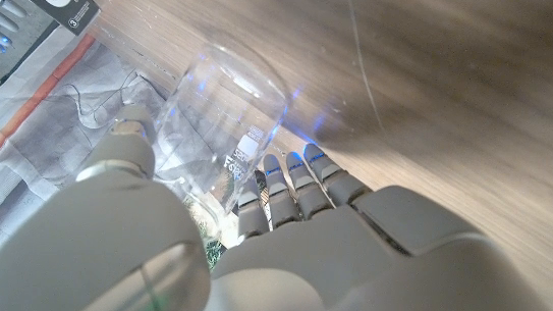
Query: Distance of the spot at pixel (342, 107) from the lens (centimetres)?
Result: 12.0
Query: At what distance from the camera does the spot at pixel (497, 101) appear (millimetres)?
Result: 63
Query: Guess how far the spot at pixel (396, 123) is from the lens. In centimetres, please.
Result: 10.1
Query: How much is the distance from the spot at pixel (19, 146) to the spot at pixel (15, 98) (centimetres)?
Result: 15.0
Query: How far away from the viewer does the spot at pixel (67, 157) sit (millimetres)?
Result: 678
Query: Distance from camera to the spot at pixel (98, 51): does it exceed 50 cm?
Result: Yes.
